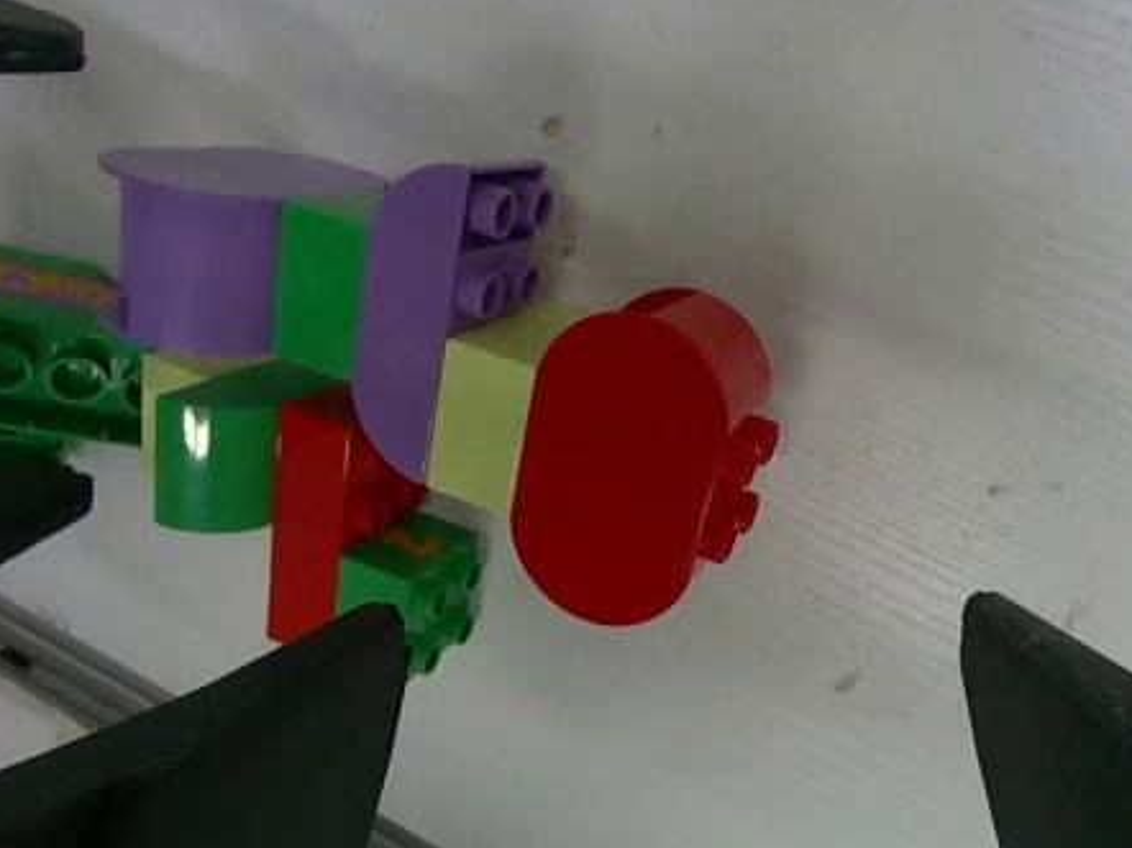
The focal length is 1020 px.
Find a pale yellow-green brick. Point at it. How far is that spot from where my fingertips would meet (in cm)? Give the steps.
Where the fingertips would meet: at (681, 620), depth ≈ 14.9 cm
Pale yellow-green brick: at (487, 385), depth ≈ 19.2 cm
Ahead = object depth − fingertip depth = 19.2 − 14.9 = 4.3 cm
Right of the fingertips ≈ -3.8 cm
Down from the fingertips ≈ -3.9 cm
Total distance = √(ahead² + right² + down²) = √(4.3² + (-3.8)² + (-3.9)²) = 6.9 cm
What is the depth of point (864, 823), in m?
0.26
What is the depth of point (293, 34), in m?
0.23
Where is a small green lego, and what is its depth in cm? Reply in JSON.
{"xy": [423, 564], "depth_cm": 24.1}
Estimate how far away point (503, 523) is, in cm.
25.7
